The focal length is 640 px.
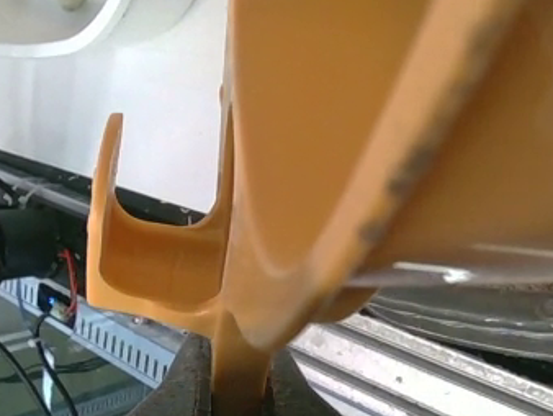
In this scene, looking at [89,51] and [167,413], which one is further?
[89,51]

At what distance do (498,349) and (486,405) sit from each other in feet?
0.118

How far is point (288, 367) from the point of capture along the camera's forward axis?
12.7 centimetres

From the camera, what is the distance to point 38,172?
607 millimetres

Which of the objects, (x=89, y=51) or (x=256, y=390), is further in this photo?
(x=89, y=51)

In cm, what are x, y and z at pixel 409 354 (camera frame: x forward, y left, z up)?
(38.4, -8.0, -8.9)

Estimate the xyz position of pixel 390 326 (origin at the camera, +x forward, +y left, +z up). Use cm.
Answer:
(39.1, -6.9, -7.3)

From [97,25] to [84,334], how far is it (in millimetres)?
291

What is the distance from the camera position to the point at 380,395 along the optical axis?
397 millimetres

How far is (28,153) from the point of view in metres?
0.609

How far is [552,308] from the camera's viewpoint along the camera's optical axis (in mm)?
321

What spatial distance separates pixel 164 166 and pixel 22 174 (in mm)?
204

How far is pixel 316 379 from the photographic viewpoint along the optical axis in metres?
0.425

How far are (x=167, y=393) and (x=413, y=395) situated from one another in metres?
0.304

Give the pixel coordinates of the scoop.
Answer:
(404, 74)

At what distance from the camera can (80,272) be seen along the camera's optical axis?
558mm

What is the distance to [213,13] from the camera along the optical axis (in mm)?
461
